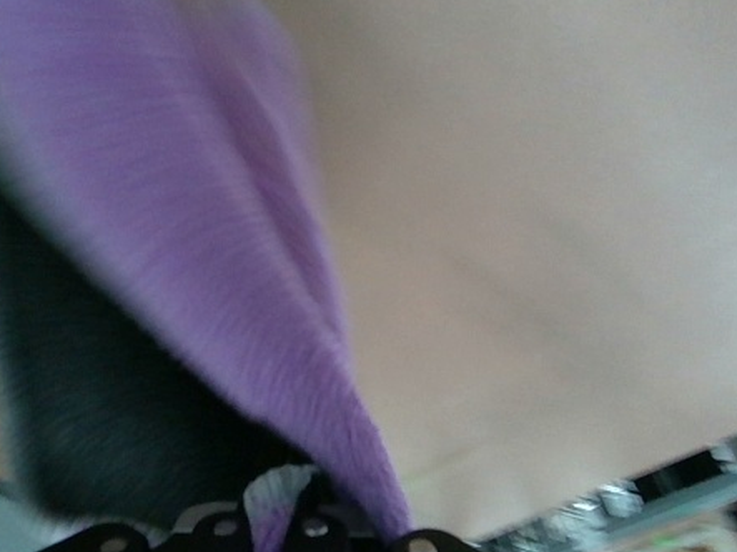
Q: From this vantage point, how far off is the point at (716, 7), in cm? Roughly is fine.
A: 51cm
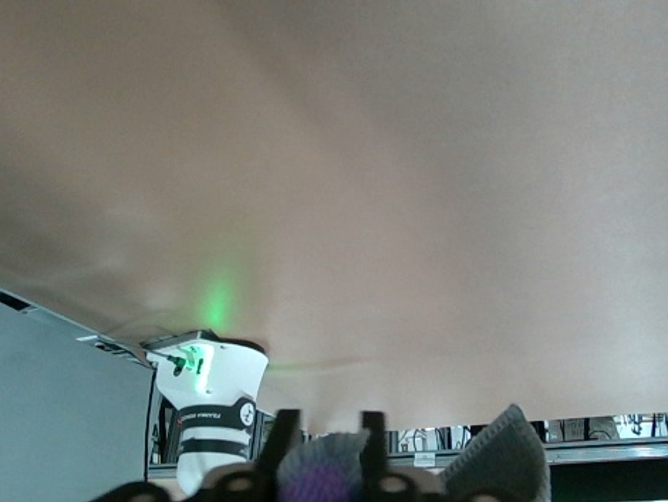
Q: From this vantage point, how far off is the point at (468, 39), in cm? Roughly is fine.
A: 40cm
